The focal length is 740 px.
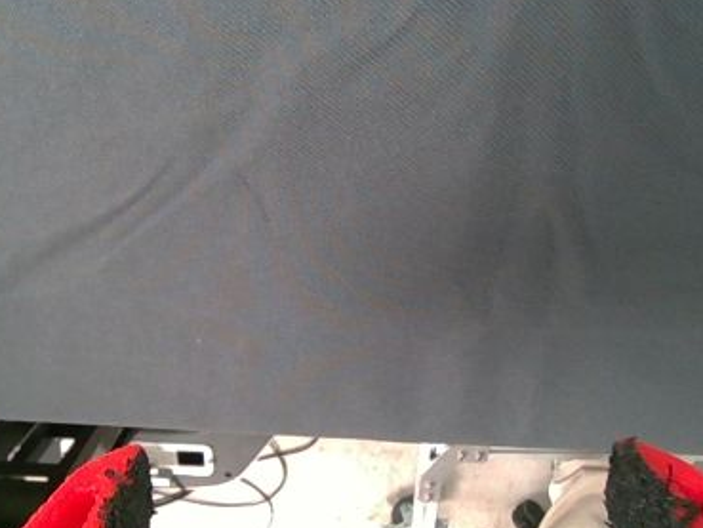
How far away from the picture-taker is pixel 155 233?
0.673 ft

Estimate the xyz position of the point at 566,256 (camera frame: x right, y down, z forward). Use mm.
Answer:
(60, -2, 208)

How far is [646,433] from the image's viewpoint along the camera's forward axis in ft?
0.783

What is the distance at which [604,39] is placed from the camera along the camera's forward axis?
0.588ft

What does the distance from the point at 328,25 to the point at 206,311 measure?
90 millimetres

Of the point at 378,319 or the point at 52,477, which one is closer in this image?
the point at 378,319

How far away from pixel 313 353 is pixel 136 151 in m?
0.080

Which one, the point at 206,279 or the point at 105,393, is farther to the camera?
the point at 105,393

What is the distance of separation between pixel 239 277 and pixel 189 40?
0.067 m

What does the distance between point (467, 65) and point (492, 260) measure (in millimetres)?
55

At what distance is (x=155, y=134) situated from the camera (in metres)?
0.191

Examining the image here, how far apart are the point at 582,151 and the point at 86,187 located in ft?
0.432

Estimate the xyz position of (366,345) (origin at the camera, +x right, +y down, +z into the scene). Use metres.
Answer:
(0.004, 0.025, 0.224)

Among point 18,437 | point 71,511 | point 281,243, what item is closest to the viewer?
point 71,511

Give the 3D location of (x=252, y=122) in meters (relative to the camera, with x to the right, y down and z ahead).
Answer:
(-0.026, -0.036, 0.189)

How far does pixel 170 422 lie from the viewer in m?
0.241

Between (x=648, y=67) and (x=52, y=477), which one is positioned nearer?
(x=648, y=67)

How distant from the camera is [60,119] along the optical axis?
0.188 metres

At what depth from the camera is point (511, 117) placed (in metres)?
0.189

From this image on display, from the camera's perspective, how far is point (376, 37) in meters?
0.179

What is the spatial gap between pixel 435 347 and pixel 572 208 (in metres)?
0.057

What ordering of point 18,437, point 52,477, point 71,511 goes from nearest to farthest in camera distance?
point 71,511, point 52,477, point 18,437

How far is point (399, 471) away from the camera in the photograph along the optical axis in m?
1.549
